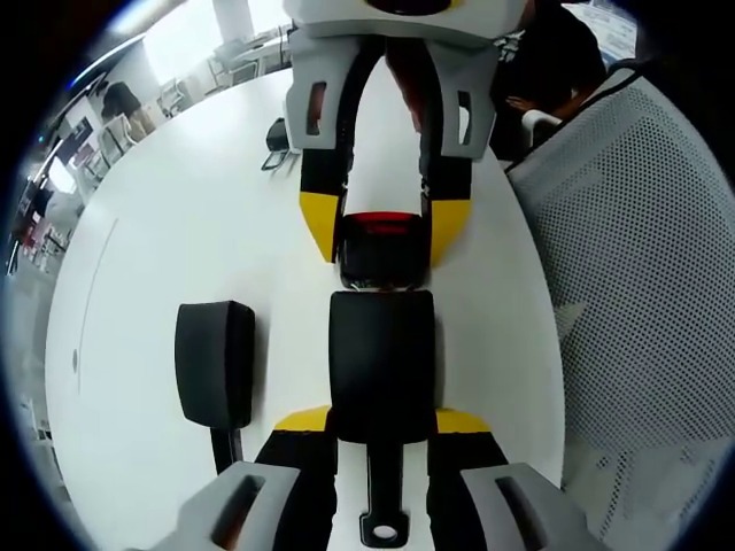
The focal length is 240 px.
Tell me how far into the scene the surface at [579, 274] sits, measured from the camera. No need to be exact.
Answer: About 0.14 meters.
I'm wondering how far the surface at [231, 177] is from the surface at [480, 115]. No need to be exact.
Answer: About 0.22 meters.
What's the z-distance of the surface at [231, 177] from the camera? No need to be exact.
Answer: About 0.19 meters.
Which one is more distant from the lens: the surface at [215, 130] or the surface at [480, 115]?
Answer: The surface at [215, 130].
